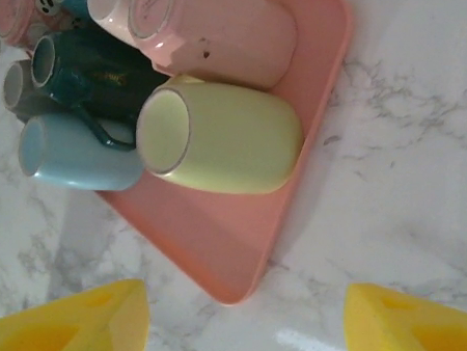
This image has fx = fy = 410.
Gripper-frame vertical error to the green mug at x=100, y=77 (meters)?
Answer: Down 0.028 meters.
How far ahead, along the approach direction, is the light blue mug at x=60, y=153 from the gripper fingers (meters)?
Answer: About 0.266 meters.
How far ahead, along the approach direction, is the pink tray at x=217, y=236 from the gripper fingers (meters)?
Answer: About 0.226 meters.
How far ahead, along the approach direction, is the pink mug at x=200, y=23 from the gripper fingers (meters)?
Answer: About 0.199 meters.
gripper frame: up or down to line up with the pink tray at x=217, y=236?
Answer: Down.
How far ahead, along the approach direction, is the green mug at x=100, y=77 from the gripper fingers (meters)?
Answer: About 0.291 meters.
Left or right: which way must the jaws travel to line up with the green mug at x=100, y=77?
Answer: Left.
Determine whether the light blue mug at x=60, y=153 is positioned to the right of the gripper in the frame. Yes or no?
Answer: No.
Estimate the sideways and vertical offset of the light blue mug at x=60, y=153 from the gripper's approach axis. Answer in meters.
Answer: Left 0.172 meters and down 0.093 meters.
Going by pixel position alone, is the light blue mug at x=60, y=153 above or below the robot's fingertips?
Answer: Above.
